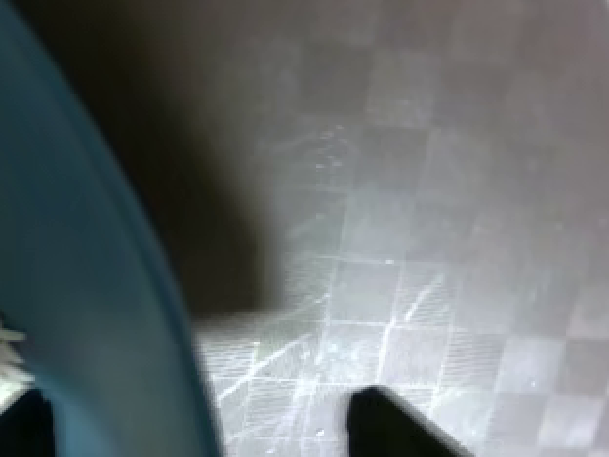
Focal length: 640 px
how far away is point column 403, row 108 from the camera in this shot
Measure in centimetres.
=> 11.3 centimetres or so.
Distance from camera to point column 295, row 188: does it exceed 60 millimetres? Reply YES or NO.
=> YES.
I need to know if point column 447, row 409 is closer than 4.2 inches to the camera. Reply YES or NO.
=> NO.
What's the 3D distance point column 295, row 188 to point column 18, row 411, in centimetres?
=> Straight line: 5.8 centimetres.
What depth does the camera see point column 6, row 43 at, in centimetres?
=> Its depth is about 8.8 centimetres.
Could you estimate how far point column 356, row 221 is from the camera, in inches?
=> It's 4.6 inches away.
